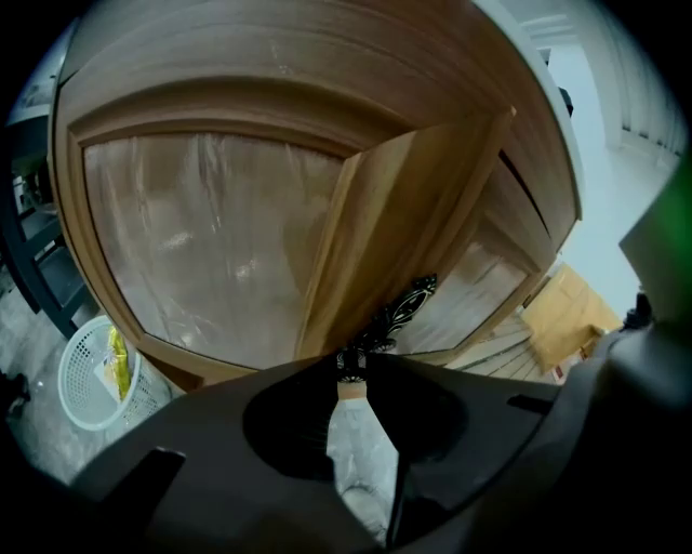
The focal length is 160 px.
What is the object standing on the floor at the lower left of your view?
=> It is a white plastic basket with holes in its sides.
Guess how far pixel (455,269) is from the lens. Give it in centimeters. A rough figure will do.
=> around 12 cm
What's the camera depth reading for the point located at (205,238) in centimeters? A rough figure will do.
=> around 7 cm
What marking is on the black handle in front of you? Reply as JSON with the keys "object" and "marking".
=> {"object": "black handle", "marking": "ornate light-coloured line design"}
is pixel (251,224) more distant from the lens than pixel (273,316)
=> no
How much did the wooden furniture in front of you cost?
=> I can't tell what the wooden furniture cost from this photo.
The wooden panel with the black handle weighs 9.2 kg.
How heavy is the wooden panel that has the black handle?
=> The wooden panel with the black handle weighs 9.2 kg.
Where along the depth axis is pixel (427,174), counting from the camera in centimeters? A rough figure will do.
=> around 7 cm
